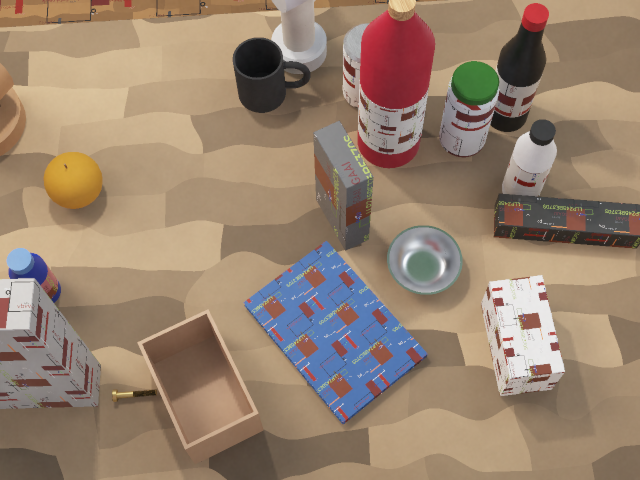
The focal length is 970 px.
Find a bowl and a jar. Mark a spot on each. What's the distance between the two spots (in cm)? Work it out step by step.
Bowl: at (424, 259), depth ≈ 128.9 cm
Jar: at (469, 108), depth ≈ 123.6 cm
Offset in the image plane ≈ 20.0 cm
Depth offset = 128.9 - 123.6 = 5.3 cm
Total distance = sqrt(offset in the image plane^2 + depth offset^2) = sqrt(20.0^2 + 5.3^2) = 20.7 cm
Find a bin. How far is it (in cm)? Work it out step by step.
Location: (201, 386)
Edge pixels: (171, 326), (228, 446)
Span in the image = sqrt((228 - 171)^2 + (446 - 326)^2) = 133 px
True span ≈ 16.0 cm
Depth = focal length * true span / span in the image = 970 * 16.0 / 133 = 116.7 cm
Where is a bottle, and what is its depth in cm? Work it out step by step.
Location: (520, 70)
Edge pixels: (498, 60), (541, 74)
Span in the image = sqrt((541 - 498)^2 + (74 - 60)^2) = 45 px
True span ≈ 5.7 cm
Depth = focal length * true span / span in the image = 970 * 5.7 / 45 = 122.9 cm
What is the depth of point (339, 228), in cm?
127.0
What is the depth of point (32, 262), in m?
1.189
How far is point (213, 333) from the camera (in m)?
1.244
